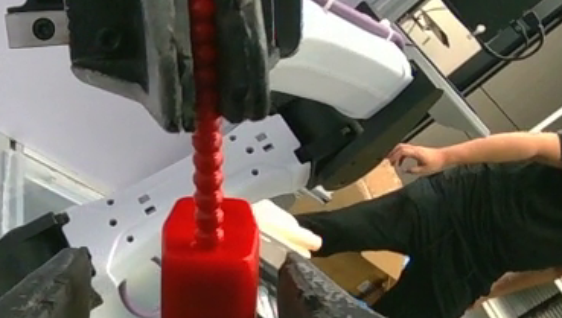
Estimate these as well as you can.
Need the farther of the point at 70,12 and the point at 351,111 from the camera. The point at 351,111
Which is nearer to the camera, would you say: the point at 98,116 or the point at 529,108? The point at 98,116
In this photo, does the point at 386,8 lie less than 50 inches from the point the shot was taken from? Yes
